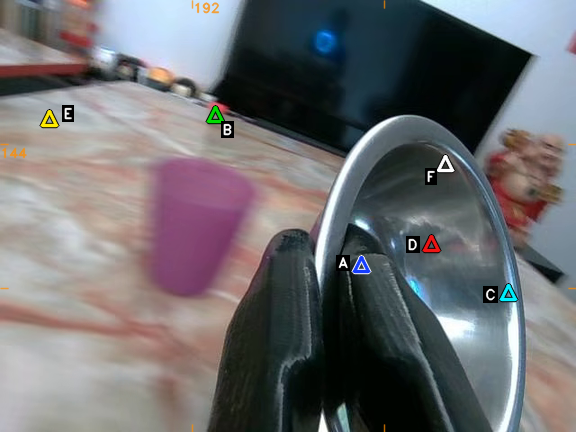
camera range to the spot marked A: 2.9 inches
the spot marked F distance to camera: 5.7 inches
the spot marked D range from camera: 6.3 inches
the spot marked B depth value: 34.0 inches
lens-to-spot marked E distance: 19.2 inches
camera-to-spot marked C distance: 6.2 inches
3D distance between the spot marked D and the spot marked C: 1.5 inches
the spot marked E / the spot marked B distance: 16.5 inches
